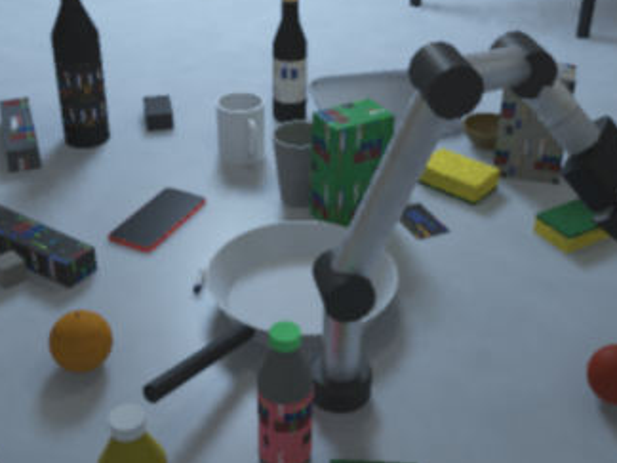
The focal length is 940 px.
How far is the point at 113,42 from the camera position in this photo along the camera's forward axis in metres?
1.916

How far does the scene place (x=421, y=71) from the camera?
0.864 metres

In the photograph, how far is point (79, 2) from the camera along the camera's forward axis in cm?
142.9

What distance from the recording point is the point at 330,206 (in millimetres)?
1316

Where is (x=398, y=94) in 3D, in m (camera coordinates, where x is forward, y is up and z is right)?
(1.717, 0.252, 0.165)

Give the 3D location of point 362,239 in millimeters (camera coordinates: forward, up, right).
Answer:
(937, -7, 54)

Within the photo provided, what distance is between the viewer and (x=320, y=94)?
1713 mm

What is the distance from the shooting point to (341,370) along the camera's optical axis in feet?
3.352

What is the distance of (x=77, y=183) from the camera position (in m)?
1.442

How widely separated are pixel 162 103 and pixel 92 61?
0.177 meters

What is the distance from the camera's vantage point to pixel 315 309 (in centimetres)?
118.6

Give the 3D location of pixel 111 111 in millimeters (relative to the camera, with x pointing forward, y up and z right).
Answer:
(1652, 213, -349)

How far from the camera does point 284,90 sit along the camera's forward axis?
5.199ft
